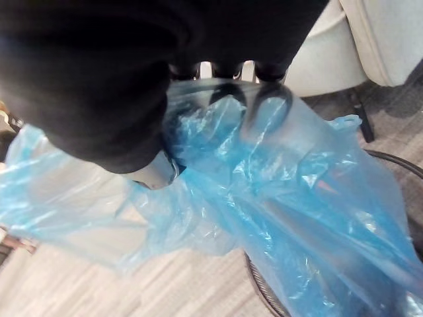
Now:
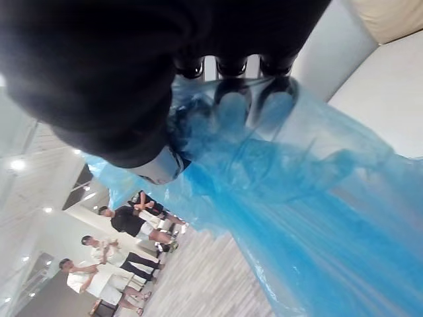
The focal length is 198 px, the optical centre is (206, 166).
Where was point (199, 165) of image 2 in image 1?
moved
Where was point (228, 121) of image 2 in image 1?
moved
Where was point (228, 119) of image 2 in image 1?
moved
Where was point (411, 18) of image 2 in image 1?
out of view
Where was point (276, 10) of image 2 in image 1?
on the gripper
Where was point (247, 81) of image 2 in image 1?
moved
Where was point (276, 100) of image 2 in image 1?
moved
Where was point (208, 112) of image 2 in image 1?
moved
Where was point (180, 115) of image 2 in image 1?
moved
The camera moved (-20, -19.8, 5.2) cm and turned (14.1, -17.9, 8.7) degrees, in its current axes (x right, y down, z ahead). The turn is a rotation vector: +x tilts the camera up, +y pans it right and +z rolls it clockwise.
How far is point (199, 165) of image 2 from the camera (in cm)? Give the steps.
Same point in image 1: it moved, so can't triangulate
Estimated depth ≈ 12.2 cm
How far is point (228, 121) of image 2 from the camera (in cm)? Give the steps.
Same point in image 1: it moved, so can't triangulate
Estimated depth ≈ 11.0 cm
